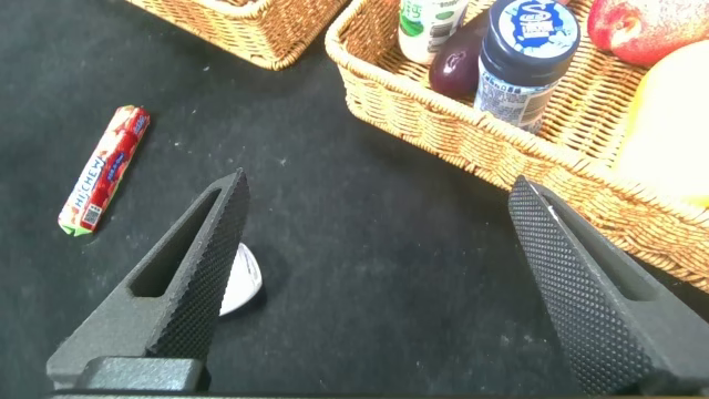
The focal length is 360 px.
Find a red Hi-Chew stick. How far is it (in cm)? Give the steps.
Pixel: (104, 167)
Edges: (70, 234), (139, 107)
Apparent size = sqrt((139 - 70)^2 + (234 - 107)^2) = 145 px
Actual size: about 13.3 cm
Depth = focal length * actual size / apparent size = 360 * 13.3 / 145 = 33.0 cm
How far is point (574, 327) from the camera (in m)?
0.089
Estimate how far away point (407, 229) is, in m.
0.257
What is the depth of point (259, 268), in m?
0.272
